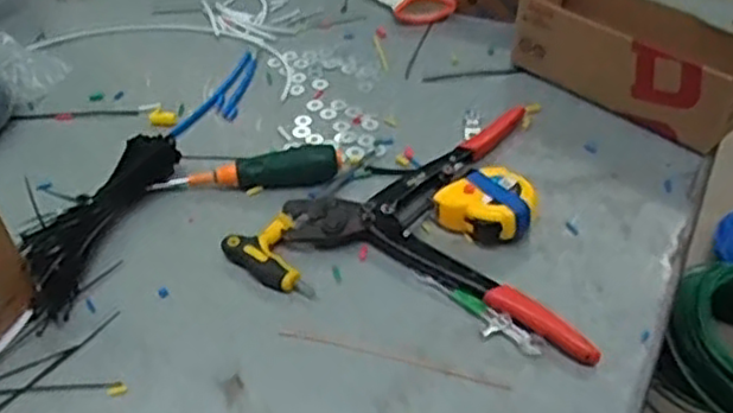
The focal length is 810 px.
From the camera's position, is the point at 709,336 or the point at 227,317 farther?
the point at 709,336

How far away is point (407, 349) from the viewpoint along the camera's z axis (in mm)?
590

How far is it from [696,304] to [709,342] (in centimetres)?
5.6

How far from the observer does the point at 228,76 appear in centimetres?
87.1

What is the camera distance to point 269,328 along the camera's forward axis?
1.963 ft

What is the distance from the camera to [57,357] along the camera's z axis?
0.585m

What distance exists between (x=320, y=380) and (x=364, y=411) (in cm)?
4.0

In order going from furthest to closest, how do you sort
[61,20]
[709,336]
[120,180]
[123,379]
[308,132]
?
[709,336] > [61,20] > [308,132] > [120,180] > [123,379]

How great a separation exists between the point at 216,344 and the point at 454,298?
7.21 inches

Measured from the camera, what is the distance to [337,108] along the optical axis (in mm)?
825

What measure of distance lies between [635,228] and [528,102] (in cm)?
19.8

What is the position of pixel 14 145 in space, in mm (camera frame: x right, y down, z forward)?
(-341, -59, 778)

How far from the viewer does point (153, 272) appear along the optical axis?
64.5 centimetres

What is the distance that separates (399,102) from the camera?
82.4cm

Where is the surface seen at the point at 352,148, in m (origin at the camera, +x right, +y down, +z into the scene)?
(-0.013, -0.055, 0.775)

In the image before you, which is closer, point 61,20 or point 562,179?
point 562,179

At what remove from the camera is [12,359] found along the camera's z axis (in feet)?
1.915

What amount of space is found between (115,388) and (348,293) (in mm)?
183

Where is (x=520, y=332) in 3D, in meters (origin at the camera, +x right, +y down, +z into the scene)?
(0.113, 0.092, 0.598)

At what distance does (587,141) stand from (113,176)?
0.444 meters

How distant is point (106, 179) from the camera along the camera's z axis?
0.719 m

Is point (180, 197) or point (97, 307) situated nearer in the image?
point (97, 307)

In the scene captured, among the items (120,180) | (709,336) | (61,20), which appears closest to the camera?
(120,180)
